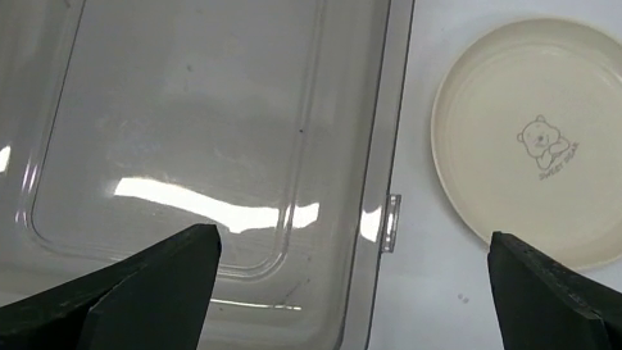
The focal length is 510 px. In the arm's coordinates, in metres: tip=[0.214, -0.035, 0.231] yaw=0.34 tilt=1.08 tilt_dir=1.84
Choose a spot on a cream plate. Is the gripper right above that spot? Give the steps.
Cream plate: pixel (554, 140)
Where the gripper would land: (324, 264)
Gap right in the image ~ 0.181 m
Gap up in the image ~ 0.099 m
Image right, in the arm's axes = (cos(yaw), sin(yaw)) = (cos(0.34), sin(0.34)) = (0.943, 0.333)
Image up, in the arm's axes = (-sin(yaw), cos(yaw)) = (-0.333, 0.943)
Move = gap right * image right + gap up * image up = 0.181 * (0.943, 0.333) + 0.099 * (-0.333, 0.943) = (0.138, 0.154) m
Goal = tip + move = (0.214, -0.035) + (0.138, 0.154) = (0.352, 0.119) m
Length of the move = sqrt(0.138**2 + 0.154**2) = 0.207 m
Lined up (within 0.02 m)? 0.207 >= 0.02, so no
